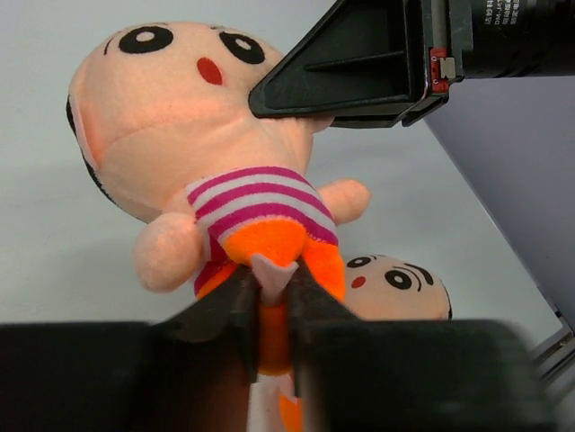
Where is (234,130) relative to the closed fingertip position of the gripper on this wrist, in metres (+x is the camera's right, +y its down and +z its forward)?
(-0.018, -0.056, 0.005)

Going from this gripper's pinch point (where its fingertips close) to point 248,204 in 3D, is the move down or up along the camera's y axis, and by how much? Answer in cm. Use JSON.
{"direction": "up", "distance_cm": 2.2}

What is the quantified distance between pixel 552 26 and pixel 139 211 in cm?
21.9

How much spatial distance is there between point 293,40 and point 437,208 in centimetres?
34.8

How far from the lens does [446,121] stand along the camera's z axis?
60.7 cm

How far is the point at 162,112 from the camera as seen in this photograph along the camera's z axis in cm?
14.2

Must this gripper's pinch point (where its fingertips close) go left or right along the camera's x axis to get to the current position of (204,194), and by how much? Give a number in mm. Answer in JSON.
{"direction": "left", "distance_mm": 28}

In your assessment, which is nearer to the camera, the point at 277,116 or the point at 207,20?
the point at 277,116

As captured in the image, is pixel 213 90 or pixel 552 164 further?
pixel 552 164

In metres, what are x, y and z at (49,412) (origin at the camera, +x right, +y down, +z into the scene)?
(-0.020, 0.016, 0.029)

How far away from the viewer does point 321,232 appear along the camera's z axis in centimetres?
14.7

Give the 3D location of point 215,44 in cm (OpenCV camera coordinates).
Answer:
(-3.5, -8.3, 16.4)

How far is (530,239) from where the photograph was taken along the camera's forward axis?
1.733 feet

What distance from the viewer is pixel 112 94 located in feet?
0.474

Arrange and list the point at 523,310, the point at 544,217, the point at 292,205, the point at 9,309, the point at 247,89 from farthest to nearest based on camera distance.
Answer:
1. the point at 544,217
2. the point at 523,310
3. the point at 9,309
4. the point at 247,89
5. the point at 292,205

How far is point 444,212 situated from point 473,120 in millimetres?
186

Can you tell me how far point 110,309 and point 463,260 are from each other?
0.418m

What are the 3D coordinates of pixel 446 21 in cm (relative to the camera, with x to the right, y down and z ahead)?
(7.2, -9.1, 15.9)

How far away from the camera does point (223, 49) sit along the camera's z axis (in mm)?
166

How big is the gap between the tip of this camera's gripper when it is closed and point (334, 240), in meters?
0.027

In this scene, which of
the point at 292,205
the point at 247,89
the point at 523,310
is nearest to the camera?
the point at 292,205

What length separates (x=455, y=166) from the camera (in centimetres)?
56.5

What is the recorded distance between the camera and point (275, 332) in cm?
11.4

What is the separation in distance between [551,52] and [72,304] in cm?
36.1

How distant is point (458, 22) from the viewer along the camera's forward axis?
0.517 feet

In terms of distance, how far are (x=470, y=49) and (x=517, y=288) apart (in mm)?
426

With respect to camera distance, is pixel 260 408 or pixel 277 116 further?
pixel 260 408
